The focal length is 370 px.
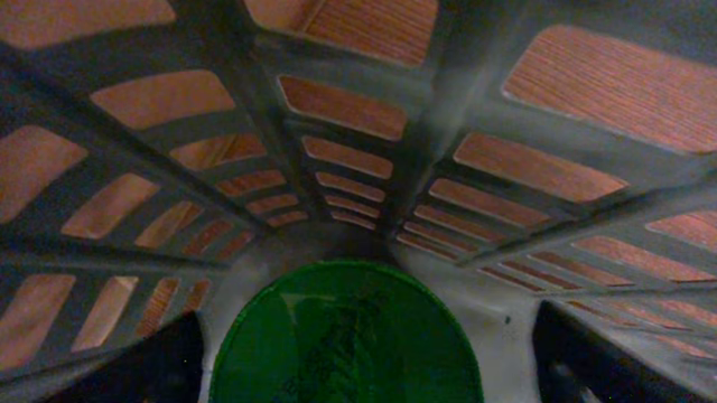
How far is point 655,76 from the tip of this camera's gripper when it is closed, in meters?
0.228

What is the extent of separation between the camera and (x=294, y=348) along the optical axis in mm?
81

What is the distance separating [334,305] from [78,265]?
0.212ft

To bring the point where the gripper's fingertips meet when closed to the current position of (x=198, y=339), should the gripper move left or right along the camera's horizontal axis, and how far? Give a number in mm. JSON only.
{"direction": "left", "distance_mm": 41}

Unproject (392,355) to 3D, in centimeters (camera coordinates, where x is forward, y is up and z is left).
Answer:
(8.1, -3.4, -0.7)

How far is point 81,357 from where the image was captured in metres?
0.101

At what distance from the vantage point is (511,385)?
157mm

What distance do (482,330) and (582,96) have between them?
0.147m

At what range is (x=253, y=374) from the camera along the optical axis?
80mm

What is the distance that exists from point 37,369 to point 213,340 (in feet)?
0.238

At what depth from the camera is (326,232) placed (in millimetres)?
164

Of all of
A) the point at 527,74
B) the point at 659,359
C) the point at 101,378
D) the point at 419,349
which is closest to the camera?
the point at 101,378

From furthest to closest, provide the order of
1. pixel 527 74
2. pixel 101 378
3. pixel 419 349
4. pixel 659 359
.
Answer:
pixel 527 74
pixel 659 359
pixel 419 349
pixel 101 378

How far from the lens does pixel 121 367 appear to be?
0.066m

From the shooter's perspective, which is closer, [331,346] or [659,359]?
[331,346]

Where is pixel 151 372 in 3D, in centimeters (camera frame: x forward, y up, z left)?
(7.2, -3.4, 4.2)

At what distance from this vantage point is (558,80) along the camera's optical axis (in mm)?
209

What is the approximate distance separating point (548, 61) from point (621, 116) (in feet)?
0.171

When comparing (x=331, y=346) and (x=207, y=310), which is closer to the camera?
(x=331, y=346)

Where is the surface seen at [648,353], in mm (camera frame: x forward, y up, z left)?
(152, -64, -121)

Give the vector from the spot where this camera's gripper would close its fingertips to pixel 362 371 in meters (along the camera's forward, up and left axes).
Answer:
(-0.015, -0.004, -0.002)

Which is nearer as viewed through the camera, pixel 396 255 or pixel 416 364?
pixel 416 364

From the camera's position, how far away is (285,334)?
0.081 m

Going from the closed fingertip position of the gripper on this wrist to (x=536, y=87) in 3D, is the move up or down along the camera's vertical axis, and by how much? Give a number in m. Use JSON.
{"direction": "up", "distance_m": 0.100}

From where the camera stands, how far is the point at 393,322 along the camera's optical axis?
0.272 feet

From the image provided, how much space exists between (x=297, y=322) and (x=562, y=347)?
5.6cm

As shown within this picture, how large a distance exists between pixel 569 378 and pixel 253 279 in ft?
0.425
